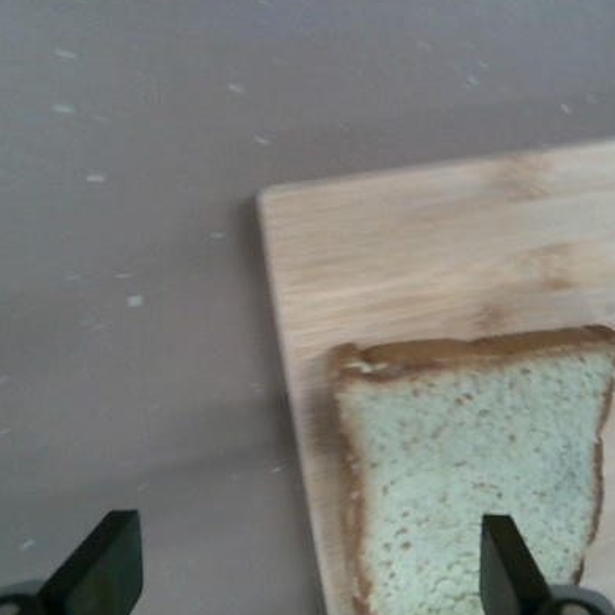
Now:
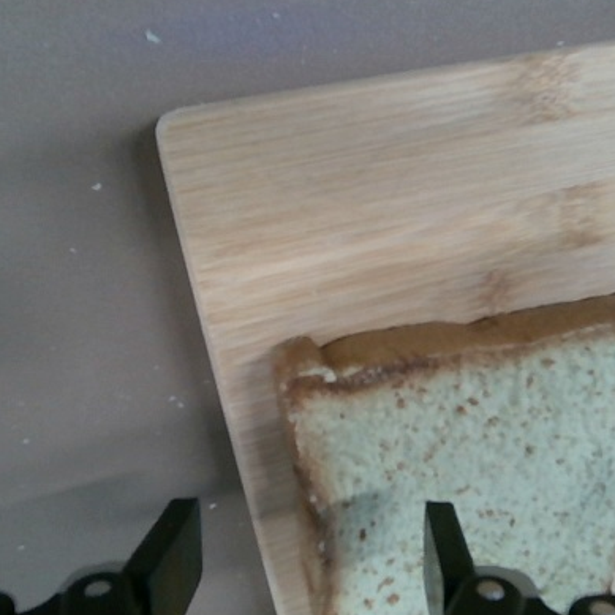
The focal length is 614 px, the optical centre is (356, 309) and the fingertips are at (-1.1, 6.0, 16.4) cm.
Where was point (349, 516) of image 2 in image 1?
[375, 474]
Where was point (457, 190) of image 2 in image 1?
[462, 245]
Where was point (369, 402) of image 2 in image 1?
[392, 389]
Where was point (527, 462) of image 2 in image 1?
[510, 447]
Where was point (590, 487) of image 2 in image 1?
[562, 474]
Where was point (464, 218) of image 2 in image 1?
[467, 266]
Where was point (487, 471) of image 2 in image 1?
[479, 451]
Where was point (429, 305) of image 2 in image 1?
[441, 327]
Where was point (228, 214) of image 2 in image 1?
[303, 256]
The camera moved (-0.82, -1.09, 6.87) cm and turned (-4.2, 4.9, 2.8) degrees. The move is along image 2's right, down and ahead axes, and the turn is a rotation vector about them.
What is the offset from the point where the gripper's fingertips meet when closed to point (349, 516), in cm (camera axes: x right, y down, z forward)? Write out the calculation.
In image 1: (375, 474)
Lens distortion: small
Corrected for the turn = (375, 474) rotated by (4.2, -4.9, -2.8) degrees = (329, 427)
Disparity in y = 427 − 516 = -89 px
Pixels from centre = 427 − 309 = 118 px
Depth = (focal length × move down − pixels from centre × move ahead) / disparity = (614 × (-1.09) − 118 × 6.87) / (-89) = (-669.26 − 810.66) / (-89) = -1479.92 / (-89) = 16.6 cm
Right of the camera = (x − centre x) × depth / focal length = (349 − 356) × 16.6 / 614 = -0.2 cm
Down from the camera = (y − centre y) × depth / focal length = (516 − 309) × 16.6 / 614 = 5.6 cm
Offset = (right, down, depth) − fingertips = (-0.2, 5.6, 16.6) − (-1.1, 6.0, 16.4) = (0.9, -0.4, 0.2) cm
Between the fingers? yes
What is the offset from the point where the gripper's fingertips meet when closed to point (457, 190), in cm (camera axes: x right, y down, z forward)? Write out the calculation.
In image 1: (462, 245)
Lens distortion: small
Corrected for the turn = (462, 245) rotated by (4.2, -4.9, -2.8) degrees = (405, 196)
Disparity in x = 405 − 457 = -52 px
Pixels from centre = 405 − 356 = 49 px
Depth = (focal length × move right − pixels from centre × move ahead) / disparity = (614 × (-0.82) − 49 × 6.87) / (-52) = (-503.48 − 336.63) / (-52) = -840.11 / (-52) = 16.2 cm
Right of the camera = (x − centre x) × depth / focal length = (457 − 356) × 16.2 / 614 = 2.7 cm
Down from the camera = (y − centre y) × depth / focal length = (190 − 309) × 16.2 / 614 = -3.1 cm
Offset = (right, down, depth) − fingertips = (2.7, -3.1, 16.2) − (-1.1, 6.0, 16.4) = (3.8, -9.1, -0.2) cm
Between the fingers? no
